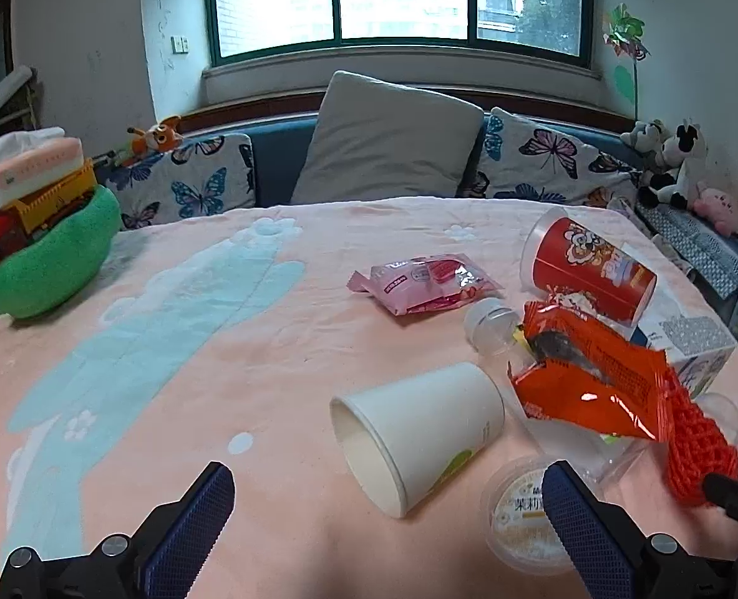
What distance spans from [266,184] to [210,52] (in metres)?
1.180

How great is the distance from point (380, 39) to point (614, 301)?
1.975 meters

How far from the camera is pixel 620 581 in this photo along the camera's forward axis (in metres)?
0.051

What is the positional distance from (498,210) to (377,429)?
0.459m

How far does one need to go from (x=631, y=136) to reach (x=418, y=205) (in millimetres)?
1181

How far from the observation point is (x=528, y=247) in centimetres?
32.6

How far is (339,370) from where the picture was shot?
0.293 m

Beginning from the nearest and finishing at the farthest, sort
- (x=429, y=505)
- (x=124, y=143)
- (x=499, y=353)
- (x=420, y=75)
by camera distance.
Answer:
(x=429, y=505), (x=499, y=353), (x=124, y=143), (x=420, y=75)

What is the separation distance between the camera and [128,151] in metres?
1.189

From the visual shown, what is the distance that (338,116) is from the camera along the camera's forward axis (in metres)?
1.110

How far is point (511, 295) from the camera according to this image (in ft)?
1.191

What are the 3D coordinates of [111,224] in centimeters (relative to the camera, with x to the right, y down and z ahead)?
(-35.9, -11.9, 44.7)

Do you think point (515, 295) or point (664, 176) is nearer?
point (515, 295)

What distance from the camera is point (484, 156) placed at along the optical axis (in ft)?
3.745

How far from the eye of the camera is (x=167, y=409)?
0.270 m

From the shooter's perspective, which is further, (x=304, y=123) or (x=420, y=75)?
(x=420, y=75)

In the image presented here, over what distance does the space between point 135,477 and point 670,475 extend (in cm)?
37.2

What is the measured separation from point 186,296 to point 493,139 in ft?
3.500

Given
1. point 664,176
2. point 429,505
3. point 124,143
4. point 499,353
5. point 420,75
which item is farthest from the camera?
point 420,75

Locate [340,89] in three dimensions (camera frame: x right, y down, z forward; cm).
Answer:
(-9.4, -68.3, 110.6)

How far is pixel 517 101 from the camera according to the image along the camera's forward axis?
4.512ft

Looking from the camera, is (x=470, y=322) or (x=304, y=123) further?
(x=304, y=123)

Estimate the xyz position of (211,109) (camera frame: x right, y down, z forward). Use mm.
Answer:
(-668, -837, 1410)
